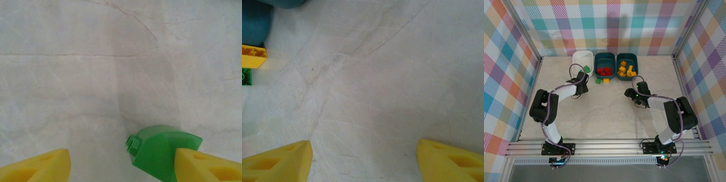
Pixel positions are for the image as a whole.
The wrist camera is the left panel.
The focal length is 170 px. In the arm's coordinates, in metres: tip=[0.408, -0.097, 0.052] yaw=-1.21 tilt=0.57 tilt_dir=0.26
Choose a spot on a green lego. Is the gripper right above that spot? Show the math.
Green lego: at (158, 156)
Where the gripper would land: (119, 146)
Error right in the picture ≈ 0.020 m
Error up in the picture ≈ 0.000 m
Picture right, in the arm's axes = (cos(yaw), sin(yaw)) = (cos(-1.21), sin(-1.21)) = (0.353, -0.936)
Picture up, in the arm's axes = (-sin(yaw), cos(yaw)) = (0.936, 0.353)
Move = error right * picture right + error up * picture up = 0.020 * (0.353, -0.936) + 0.000 * (0.936, 0.353) = (0.007, -0.019) m
New position = tip + move = (0.408, -0.097) + (0.007, -0.019) = (0.415, -0.116) m
Distance to move = sqrt(0.007^2 + (-0.019)^2) = 0.02025 m
Lined up (within 0.02 m)? 0.02025 >= 0.02, so no
